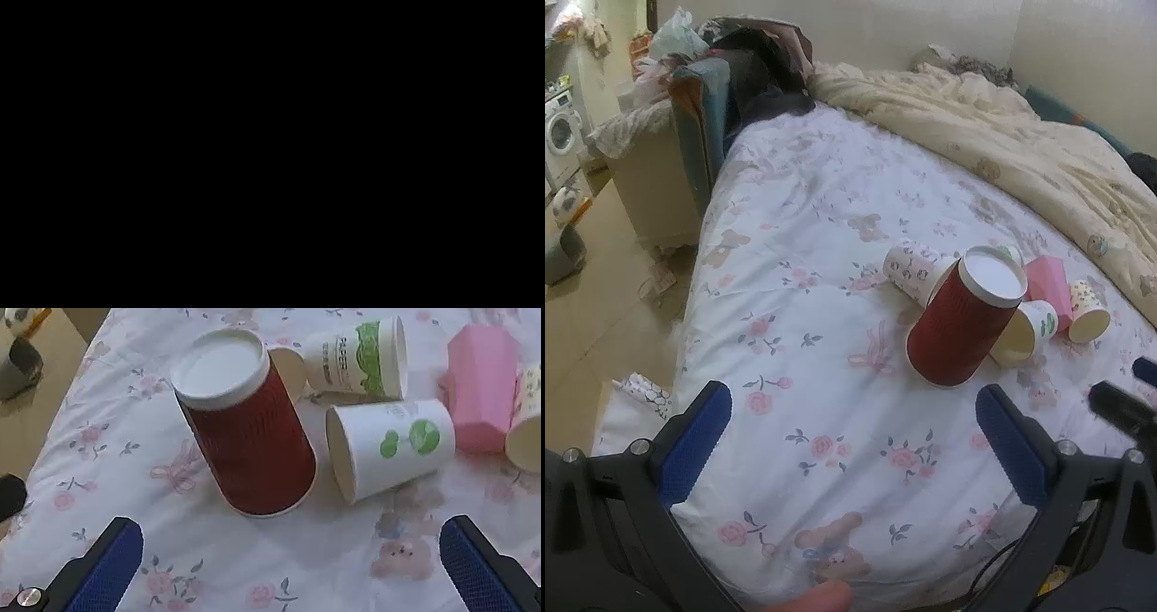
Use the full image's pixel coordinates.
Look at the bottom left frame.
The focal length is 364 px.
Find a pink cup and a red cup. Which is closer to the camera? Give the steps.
Pink cup: at (479, 396), depth ≈ 25.0 cm
Red cup: at (247, 432), depth ≈ 20.8 cm
Depths: 20.8 < 25.0
Closer: red cup
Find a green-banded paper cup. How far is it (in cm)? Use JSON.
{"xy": [357, 367], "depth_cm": 28.7}
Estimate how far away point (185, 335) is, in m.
0.43
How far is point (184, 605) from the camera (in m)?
0.23
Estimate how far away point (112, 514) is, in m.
0.28
